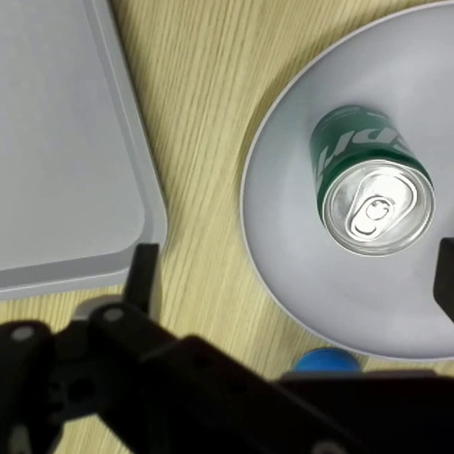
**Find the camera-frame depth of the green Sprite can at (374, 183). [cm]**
24.6

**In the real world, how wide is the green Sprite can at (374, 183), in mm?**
54

